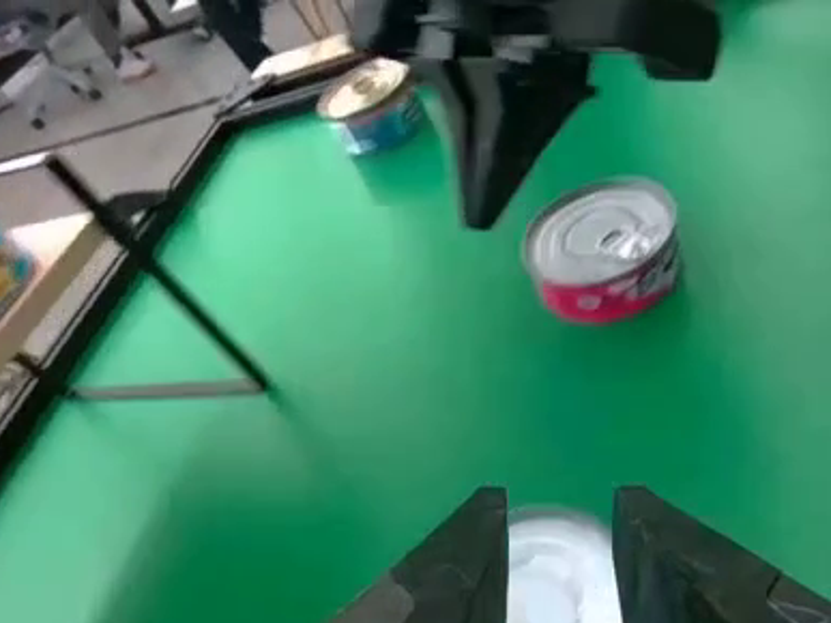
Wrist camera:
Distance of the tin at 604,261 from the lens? I'd say 36.4 cm.
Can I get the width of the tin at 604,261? Around 7.7 cm, I'd say.
